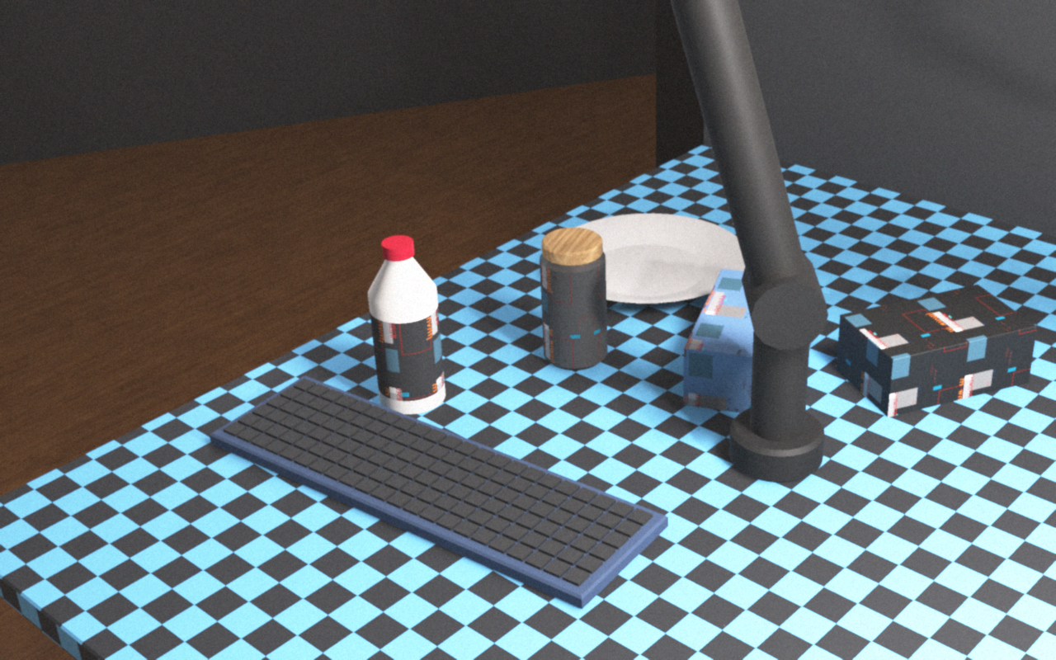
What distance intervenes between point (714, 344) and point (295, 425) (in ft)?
1.343

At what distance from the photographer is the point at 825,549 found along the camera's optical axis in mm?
1195

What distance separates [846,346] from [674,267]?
29.1 cm

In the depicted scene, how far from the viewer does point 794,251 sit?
46.90 inches

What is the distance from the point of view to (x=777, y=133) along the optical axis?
1.906 m

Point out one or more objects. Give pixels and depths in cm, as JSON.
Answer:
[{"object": "bottle", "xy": [406, 332], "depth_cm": 136.2}, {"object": "box", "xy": [935, 349], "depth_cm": 134.5}]

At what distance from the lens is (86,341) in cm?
342.6

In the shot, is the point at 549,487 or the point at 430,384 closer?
the point at 549,487

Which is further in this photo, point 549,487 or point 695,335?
point 695,335

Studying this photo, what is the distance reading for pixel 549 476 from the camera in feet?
4.183

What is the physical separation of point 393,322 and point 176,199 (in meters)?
2.957

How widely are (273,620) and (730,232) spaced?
2.689 feet

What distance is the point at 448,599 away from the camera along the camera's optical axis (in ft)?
3.807

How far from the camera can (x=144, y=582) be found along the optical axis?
3.924ft

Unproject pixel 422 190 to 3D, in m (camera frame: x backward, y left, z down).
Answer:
(-4.130, 0.304, -0.405)

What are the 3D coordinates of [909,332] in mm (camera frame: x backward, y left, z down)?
(-1375, -368, 2)

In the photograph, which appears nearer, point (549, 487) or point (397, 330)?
point (549, 487)

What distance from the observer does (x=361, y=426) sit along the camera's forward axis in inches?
53.53
